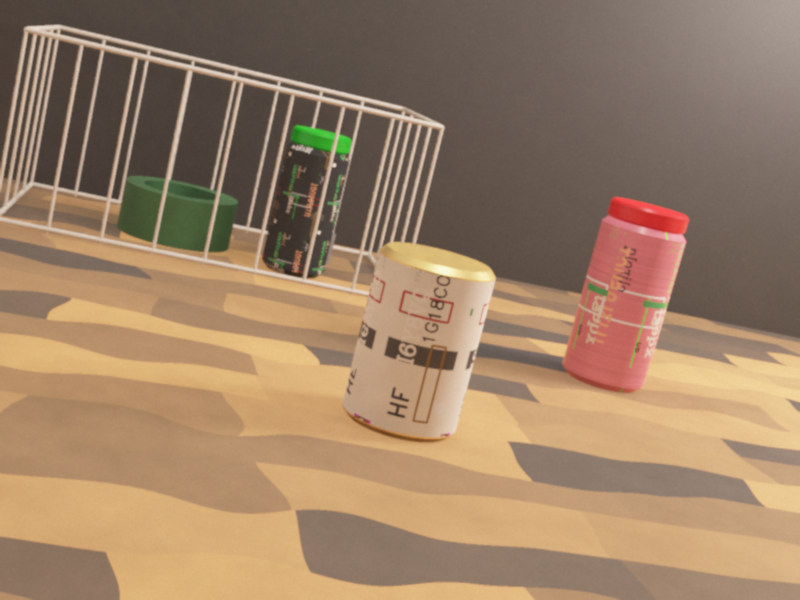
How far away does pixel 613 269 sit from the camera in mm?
947

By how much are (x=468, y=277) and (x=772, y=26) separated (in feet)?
2.864

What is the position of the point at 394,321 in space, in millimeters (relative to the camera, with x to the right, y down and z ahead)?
(-3, 13, 695)

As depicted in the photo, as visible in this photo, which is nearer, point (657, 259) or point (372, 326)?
point (372, 326)

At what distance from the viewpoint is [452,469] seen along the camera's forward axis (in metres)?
0.678

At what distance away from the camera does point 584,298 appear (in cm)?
97.2

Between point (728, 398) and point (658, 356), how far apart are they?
0.405 ft

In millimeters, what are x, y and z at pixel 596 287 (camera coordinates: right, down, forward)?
(162, -10, 959)

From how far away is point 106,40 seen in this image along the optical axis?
1.218 metres

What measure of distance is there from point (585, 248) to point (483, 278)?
0.740 metres

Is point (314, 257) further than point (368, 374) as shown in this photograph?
Yes

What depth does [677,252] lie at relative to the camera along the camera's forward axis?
0.948 m

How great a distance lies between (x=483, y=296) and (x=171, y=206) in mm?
485

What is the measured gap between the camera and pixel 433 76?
1326mm

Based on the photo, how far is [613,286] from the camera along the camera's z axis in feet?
3.110

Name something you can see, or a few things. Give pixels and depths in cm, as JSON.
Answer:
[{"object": "can", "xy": [417, 342], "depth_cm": 69.3}]

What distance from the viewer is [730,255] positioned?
145.9cm

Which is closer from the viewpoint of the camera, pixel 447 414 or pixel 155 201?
pixel 447 414
